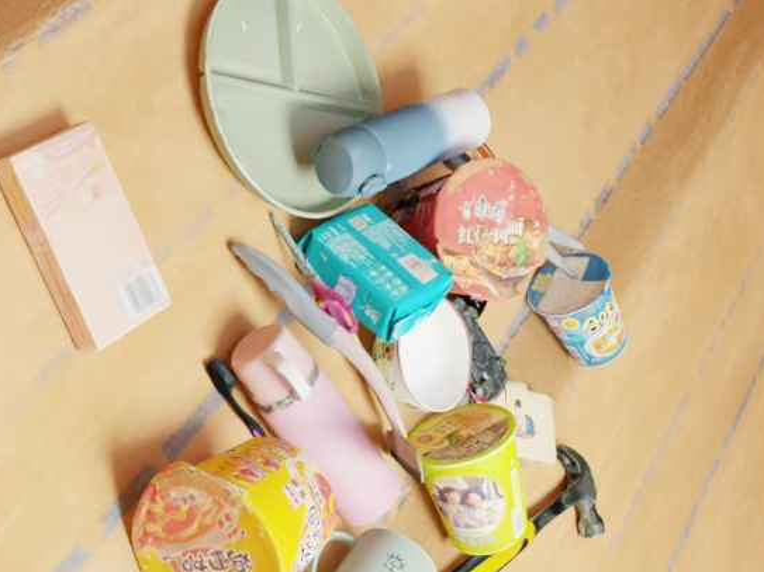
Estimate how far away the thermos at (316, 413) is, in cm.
112.3
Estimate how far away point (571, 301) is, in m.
1.430
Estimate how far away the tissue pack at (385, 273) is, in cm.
118.0
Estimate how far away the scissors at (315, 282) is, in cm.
115.2
